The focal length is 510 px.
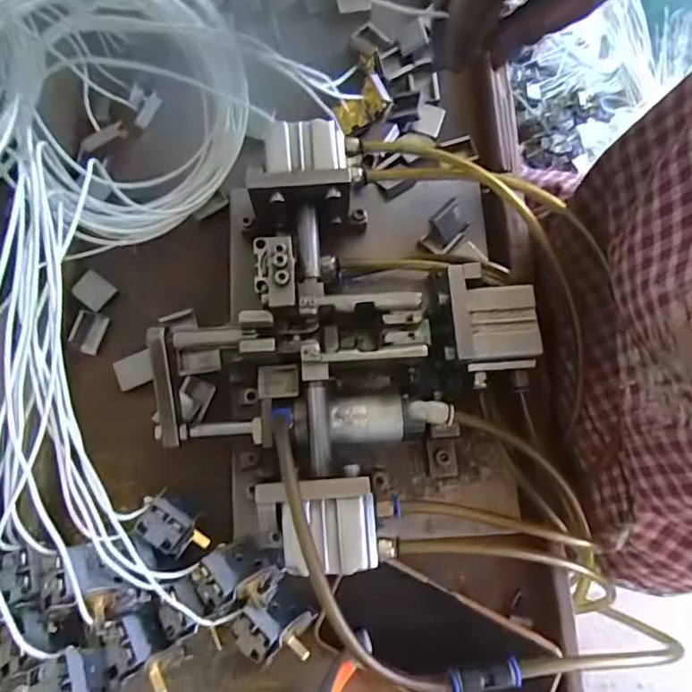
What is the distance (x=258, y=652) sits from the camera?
33.5 cm

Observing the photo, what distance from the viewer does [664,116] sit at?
29.2 centimetres

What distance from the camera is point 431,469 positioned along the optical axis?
1.292 feet

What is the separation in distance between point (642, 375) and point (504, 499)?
0.145 meters

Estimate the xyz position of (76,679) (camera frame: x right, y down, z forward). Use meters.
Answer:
(-0.145, 0.180, 0.277)

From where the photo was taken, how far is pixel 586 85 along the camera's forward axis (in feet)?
4.072

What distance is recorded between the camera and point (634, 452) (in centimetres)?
31.7

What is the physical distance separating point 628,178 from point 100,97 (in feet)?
1.413

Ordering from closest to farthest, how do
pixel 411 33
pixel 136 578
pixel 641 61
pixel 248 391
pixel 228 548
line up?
pixel 136 578 < pixel 228 548 < pixel 248 391 < pixel 411 33 < pixel 641 61

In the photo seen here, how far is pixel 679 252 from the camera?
257 millimetres

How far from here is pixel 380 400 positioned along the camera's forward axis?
381mm

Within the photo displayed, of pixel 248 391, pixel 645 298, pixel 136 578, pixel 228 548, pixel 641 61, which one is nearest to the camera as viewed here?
pixel 645 298

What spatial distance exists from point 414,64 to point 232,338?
32.4cm

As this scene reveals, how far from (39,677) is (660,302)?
38.0 centimetres

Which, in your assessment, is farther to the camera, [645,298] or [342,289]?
[342,289]

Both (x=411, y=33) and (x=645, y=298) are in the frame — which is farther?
(x=411, y=33)

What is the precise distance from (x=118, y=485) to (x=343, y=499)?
198 mm

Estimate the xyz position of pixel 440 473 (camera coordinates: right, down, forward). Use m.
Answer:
(0.072, 0.097, 0.391)

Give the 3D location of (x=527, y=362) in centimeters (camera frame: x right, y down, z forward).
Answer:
(13.4, 1.2, 37.8)

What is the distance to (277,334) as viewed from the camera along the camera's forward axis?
0.376 metres

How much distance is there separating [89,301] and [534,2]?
383 mm

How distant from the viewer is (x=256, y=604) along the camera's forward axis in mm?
352

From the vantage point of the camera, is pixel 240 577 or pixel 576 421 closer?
pixel 240 577
